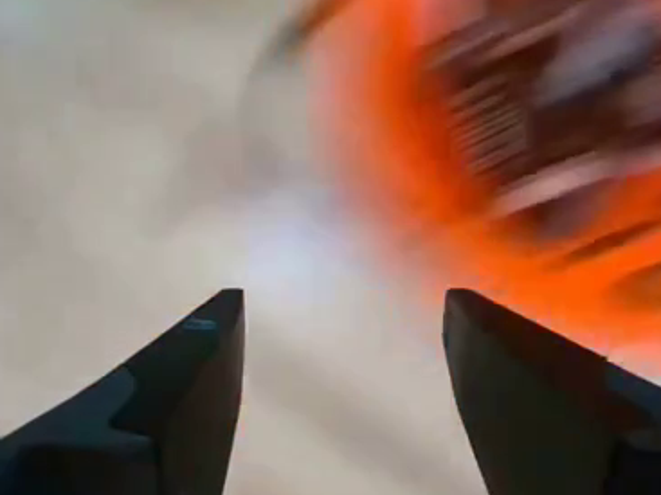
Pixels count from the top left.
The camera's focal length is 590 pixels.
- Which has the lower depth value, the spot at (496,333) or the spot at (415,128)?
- the spot at (496,333)
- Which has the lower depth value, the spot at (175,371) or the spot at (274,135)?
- the spot at (175,371)
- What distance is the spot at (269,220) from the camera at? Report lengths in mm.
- 308mm
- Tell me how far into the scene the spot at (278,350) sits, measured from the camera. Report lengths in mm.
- 322mm
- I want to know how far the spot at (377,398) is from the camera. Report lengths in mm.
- 322mm
